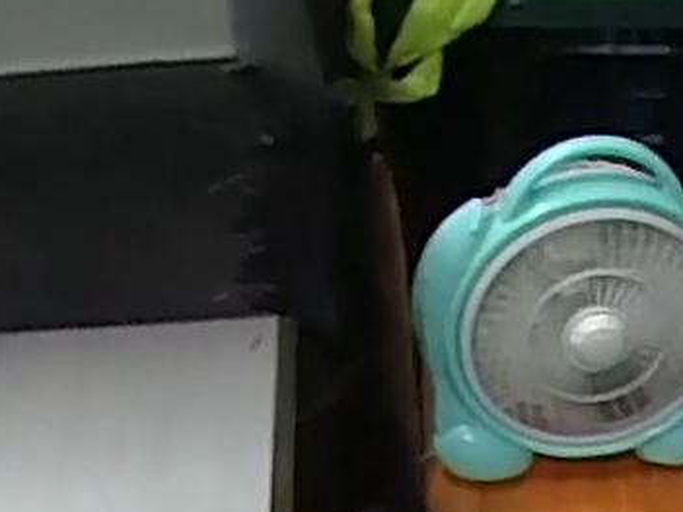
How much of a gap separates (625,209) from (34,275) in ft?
1.37

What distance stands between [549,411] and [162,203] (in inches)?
17.34

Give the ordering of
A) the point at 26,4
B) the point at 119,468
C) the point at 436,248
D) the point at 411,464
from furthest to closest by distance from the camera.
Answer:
the point at 411,464
the point at 436,248
the point at 26,4
the point at 119,468

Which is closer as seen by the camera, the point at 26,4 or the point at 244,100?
the point at 244,100

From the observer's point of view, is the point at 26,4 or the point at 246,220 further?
the point at 26,4

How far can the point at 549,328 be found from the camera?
2.971 feet

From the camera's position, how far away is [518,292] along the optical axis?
0.89 m

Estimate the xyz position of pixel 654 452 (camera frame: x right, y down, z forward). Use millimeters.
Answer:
(229, 144, 944)

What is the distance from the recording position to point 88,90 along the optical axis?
0.54 m

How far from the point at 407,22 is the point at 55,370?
0.43 meters

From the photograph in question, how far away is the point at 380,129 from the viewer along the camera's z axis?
1.00m

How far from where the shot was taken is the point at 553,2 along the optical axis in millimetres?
932

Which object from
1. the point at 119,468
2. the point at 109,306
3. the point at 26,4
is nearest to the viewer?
the point at 119,468

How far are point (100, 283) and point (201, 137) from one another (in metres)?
0.10

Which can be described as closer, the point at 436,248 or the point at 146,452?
the point at 146,452

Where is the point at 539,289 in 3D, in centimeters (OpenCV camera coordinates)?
(13.7, 2.3, 88.9)

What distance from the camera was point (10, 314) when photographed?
62.3 cm

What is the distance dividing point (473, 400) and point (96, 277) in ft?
1.23

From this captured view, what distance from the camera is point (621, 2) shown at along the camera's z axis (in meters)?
0.94

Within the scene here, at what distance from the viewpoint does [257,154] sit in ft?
1.91

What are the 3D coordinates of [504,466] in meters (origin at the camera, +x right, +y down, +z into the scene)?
(0.118, 0.152, 0.931)

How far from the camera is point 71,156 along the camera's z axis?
0.57m

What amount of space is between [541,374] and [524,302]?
0.06 metres
